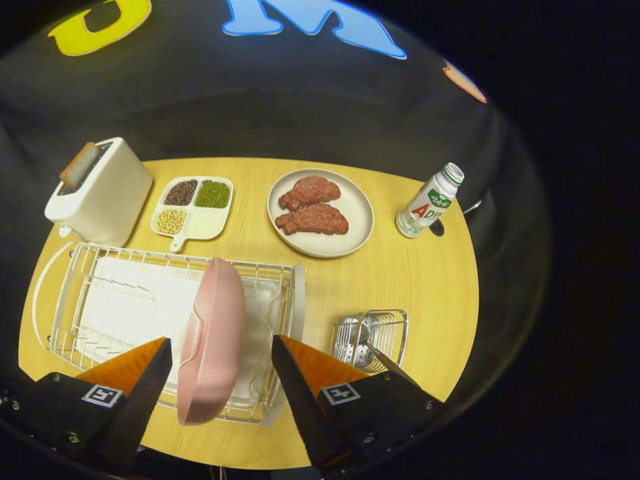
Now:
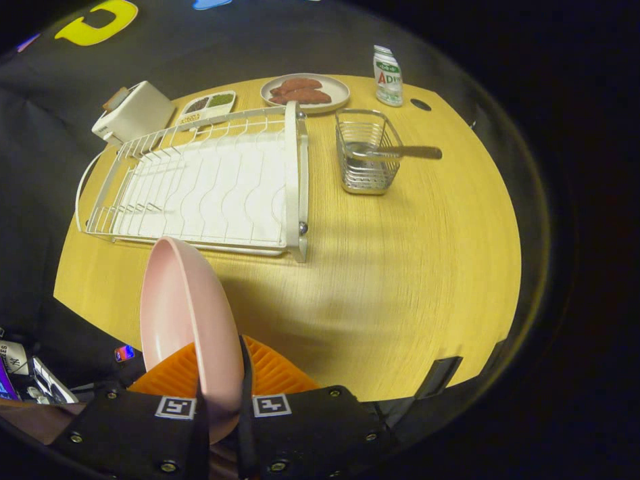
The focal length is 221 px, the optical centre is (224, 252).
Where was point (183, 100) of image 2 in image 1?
[164, 169]
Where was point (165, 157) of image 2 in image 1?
[131, 274]
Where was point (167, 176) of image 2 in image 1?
[136, 304]
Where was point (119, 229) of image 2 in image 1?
[82, 348]
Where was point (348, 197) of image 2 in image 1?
hidden
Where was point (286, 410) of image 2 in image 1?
on the gripper
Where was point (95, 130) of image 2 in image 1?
[49, 218]
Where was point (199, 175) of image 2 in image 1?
[176, 321]
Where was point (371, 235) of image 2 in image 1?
hidden
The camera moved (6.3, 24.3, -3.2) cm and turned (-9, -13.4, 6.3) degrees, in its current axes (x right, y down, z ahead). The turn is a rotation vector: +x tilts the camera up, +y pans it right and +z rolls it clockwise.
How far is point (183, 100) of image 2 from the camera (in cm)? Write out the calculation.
Match in image 1: (164, 169)
Lens distortion: too large to triangulate
Estimated depth ≈ 54.1 cm
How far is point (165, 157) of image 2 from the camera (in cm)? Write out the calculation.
Match in image 1: (131, 274)
Lens distortion: too large to triangulate
Estimated depth ≈ 45.8 cm
